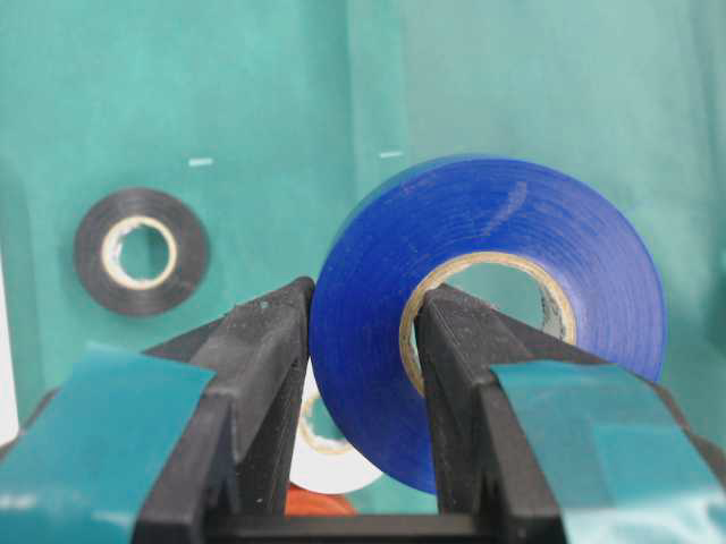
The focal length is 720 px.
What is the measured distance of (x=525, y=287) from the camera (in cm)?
42.1

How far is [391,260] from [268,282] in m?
0.267

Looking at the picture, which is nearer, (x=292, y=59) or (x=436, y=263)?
(x=436, y=263)

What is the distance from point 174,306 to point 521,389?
0.327 meters

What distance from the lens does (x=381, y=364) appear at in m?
0.150

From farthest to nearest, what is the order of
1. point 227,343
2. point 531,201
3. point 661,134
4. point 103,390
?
point 661,134 > point 531,201 > point 227,343 > point 103,390

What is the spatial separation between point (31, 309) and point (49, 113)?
0.108 metres

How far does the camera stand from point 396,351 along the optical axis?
14.9 cm

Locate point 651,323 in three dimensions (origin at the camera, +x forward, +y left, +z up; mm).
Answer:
(149, -62, -12)

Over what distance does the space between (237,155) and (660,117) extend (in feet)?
0.843

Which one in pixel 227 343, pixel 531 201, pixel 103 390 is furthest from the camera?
pixel 531 201

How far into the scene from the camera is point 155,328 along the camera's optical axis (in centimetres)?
40.2

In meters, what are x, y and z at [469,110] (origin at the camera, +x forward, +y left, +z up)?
(0.414, -0.068, 0.090)

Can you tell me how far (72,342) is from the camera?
1.309ft

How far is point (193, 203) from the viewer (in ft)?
1.314

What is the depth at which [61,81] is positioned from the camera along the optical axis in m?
0.394

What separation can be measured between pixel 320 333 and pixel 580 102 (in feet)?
1.094

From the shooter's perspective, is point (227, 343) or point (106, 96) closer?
point (227, 343)

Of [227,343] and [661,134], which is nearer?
[227,343]

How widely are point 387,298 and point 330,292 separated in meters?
0.012

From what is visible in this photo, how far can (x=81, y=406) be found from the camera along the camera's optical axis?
0.077 meters

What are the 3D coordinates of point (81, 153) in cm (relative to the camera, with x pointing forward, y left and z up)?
(39.5, 14.8, 6.2)

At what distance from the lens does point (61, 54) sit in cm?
39.4
